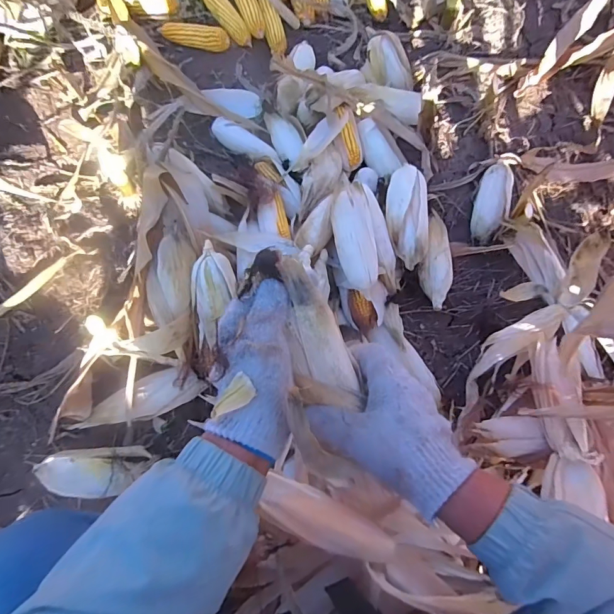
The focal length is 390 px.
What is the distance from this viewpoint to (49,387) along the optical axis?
76.2cm

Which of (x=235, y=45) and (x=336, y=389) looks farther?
(x=235, y=45)

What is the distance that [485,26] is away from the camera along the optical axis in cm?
105.0

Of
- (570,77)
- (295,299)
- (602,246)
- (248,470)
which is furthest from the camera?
(570,77)

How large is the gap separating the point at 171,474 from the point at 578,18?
50.72 inches

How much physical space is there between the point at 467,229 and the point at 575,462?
487 mm

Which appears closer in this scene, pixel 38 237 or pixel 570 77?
pixel 38 237

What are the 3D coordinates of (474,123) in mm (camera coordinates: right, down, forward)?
(389, -427, 920)

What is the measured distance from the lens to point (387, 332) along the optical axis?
75.2cm

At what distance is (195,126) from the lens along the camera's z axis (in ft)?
3.087

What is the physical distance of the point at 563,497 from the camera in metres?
0.610

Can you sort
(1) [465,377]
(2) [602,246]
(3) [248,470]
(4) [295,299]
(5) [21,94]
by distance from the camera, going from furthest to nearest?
1. (5) [21,94]
2. (1) [465,377]
3. (2) [602,246]
4. (4) [295,299]
5. (3) [248,470]

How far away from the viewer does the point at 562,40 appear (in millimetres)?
974

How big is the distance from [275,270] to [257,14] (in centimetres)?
98.6

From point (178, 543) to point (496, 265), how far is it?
2.673ft

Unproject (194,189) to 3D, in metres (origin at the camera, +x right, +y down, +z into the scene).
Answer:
(-0.207, -0.216, 0.729)

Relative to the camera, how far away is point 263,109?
0.935 metres

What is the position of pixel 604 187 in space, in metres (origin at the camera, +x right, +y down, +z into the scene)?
(0.707, -0.285, 0.939)

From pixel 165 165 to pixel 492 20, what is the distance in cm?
96.5

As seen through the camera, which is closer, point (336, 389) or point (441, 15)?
point (336, 389)

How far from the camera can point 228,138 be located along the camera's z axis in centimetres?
89.4

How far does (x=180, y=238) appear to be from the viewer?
729mm

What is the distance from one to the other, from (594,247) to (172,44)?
42.03 inches
